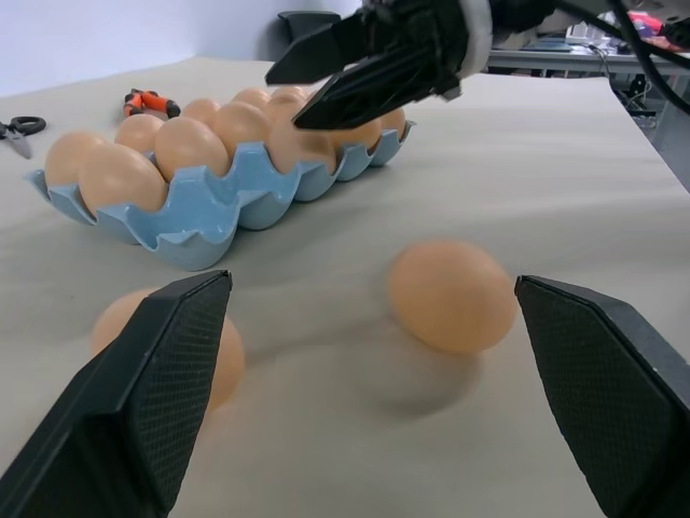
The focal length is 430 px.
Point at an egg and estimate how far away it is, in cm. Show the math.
Location: (185, 142)
Edge pixels: (154, 150), (222, 144)
Apparent span = sqrt((222 - 154)**2 + (150 - 144)**2) = 68 px
True span ~ 3.8 cm
Depth = focal length * true span / apparent span = 430 * 3.8 / 68 = 24.0 cm
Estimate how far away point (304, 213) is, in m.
0.27
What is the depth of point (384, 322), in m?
0.18
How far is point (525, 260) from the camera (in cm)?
22.0
